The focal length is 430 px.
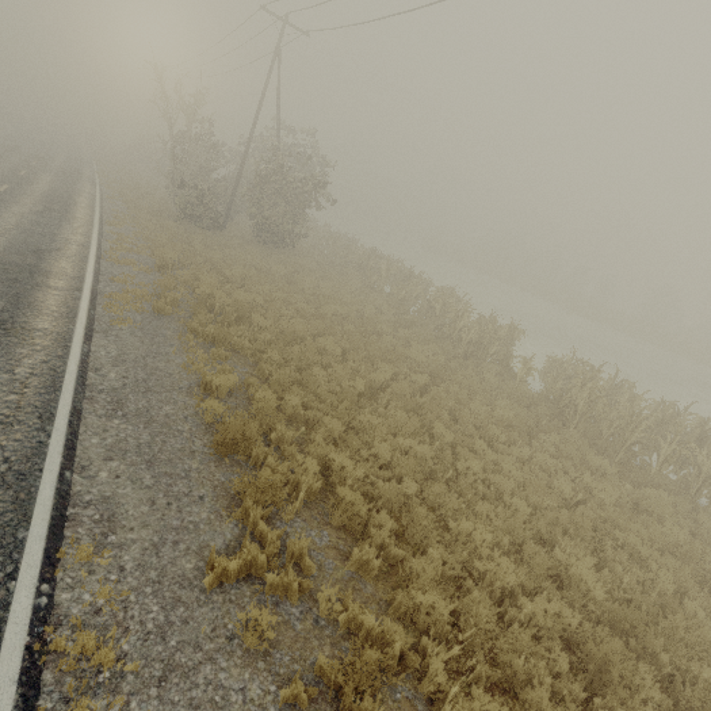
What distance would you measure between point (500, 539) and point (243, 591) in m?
4.34

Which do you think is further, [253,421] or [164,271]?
[164,271]

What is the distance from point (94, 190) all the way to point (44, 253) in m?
15.4

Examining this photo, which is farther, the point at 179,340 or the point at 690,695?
the point at 179,340

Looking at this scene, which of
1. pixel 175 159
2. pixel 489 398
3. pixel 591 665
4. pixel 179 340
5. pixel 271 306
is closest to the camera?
pixel 591 665

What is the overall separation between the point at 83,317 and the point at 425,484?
8.19 meters

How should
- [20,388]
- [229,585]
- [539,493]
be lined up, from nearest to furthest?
[229,585], [20,388], [539,493]

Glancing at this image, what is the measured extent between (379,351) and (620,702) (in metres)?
8.93

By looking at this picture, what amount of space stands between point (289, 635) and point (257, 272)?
1552 cm

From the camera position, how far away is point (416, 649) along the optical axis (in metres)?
5.39

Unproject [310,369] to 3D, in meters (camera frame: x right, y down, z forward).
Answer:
(-1.21, 0.33, 11.43)

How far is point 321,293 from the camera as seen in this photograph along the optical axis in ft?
60.1

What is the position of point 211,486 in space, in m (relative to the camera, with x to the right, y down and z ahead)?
(-2.11, 1.90, 6.34)

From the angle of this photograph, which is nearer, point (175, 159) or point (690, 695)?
point (690, 695)

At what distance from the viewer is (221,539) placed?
558 centimetres

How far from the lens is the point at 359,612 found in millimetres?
5061

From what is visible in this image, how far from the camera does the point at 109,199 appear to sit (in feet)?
78.2

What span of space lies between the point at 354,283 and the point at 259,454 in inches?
629

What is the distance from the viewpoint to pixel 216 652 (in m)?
4.37

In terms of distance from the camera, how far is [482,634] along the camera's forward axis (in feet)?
18.1

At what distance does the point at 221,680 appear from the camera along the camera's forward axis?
164 inches

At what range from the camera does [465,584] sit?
251 inches
